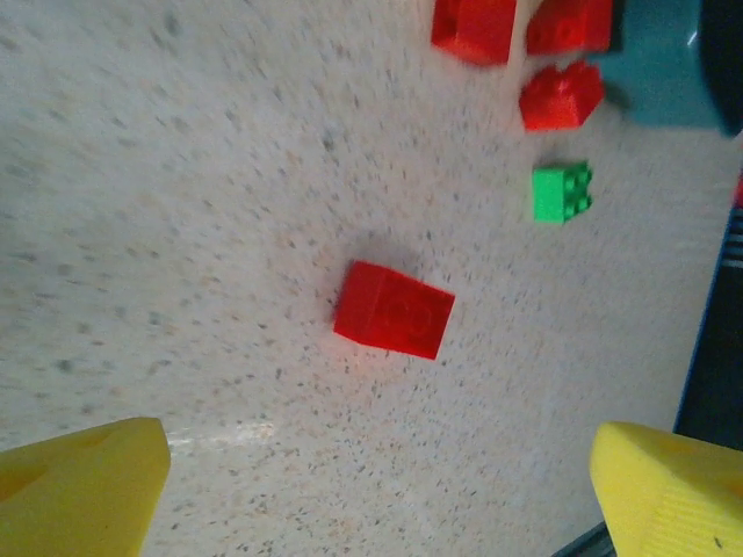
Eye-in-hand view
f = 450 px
I want to know the distance between the gripper fingertips and the green lego. Give it in cm. Leave out the unit.
Answer:
21.7
I want to know the distance between the gripper fingertips and the long red plastic brick @ (388,310). Give it in cm. Leave out the unit.
Answer:
9.0
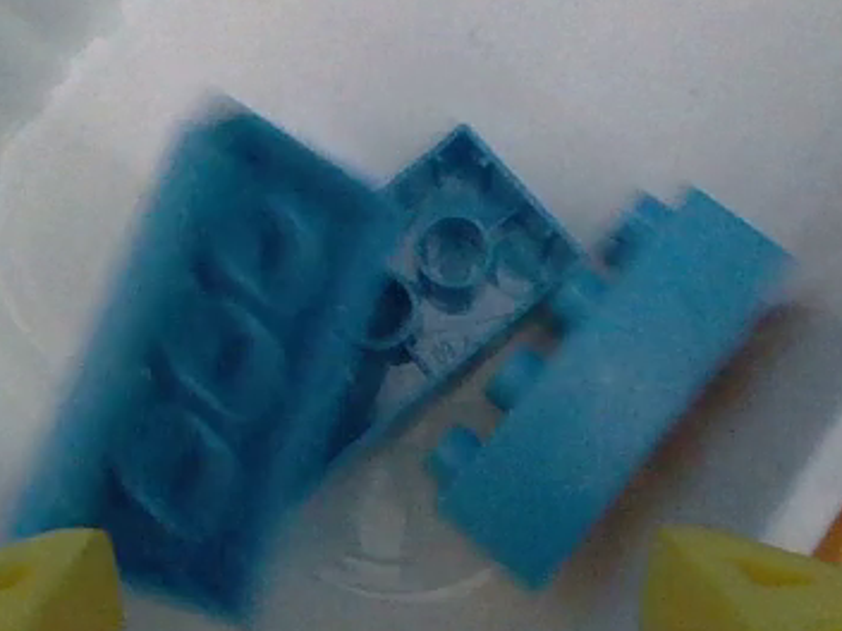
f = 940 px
I want to know the distance between the gripper fingertips and the blue brick @ (199,419). Give it in cm. Leave out the unit.
Answer:
4.2
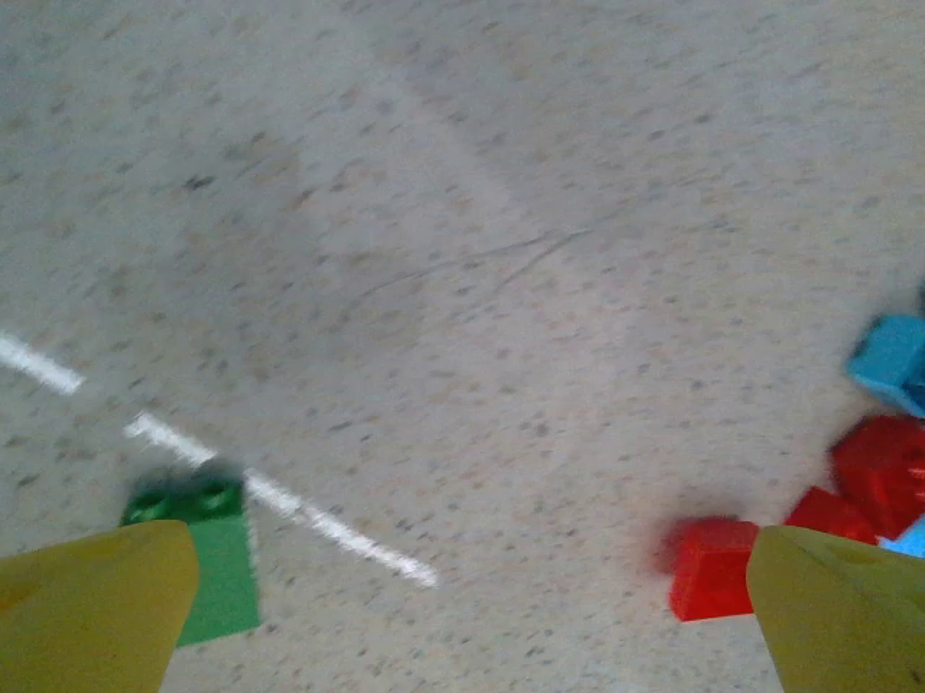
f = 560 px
I want to know the distance between the gripper fingertips and the green lego. Give it in cm. Leave out the unit.
Answer:
9.4
